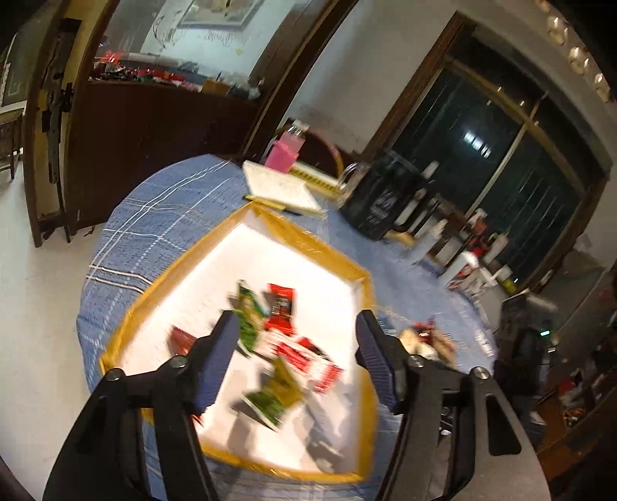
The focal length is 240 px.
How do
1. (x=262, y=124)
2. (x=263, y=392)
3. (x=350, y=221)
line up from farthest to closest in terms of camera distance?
(x=262, y=124) → (x=350, y=221) → (x=263, y=392)

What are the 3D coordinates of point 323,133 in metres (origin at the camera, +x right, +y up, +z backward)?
(0.218, 0.993, -1.788)

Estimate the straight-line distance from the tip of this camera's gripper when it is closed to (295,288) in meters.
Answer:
0.197

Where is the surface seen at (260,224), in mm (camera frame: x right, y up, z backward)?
(-58, 46, -375)

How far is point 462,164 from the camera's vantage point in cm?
141.5

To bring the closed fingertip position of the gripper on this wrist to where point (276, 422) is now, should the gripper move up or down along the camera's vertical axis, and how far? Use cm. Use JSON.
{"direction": "down", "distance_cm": 11.1}

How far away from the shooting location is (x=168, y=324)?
193 mm

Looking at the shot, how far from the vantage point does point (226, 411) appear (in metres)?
0.161

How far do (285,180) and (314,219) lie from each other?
0.159m

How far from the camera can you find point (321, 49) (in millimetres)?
1338

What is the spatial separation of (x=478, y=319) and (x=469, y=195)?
1.182 metres

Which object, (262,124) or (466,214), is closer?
(466,214)

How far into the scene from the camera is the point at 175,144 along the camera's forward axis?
1164mm

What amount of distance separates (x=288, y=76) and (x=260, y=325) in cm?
188.1

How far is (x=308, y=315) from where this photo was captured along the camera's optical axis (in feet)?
0.984

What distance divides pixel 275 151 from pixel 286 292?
51.5 cm

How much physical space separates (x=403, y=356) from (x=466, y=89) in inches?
86.84

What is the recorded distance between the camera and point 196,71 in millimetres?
1024

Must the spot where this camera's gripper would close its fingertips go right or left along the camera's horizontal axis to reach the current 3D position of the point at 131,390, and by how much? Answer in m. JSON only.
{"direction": "left", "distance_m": 0.058}

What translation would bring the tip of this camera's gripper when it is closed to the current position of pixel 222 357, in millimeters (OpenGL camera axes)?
(-30, -8, 43)

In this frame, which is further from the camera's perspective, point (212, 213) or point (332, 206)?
point (332, 206)

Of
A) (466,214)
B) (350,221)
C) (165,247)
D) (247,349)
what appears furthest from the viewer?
(466,214)

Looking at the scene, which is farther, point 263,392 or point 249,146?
point 249,146

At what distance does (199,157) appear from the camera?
591mm

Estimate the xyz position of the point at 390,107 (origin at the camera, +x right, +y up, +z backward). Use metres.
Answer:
(0.717, 1.115, -1.476)

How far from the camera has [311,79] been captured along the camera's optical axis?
163.0cm

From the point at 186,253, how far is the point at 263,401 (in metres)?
0.152
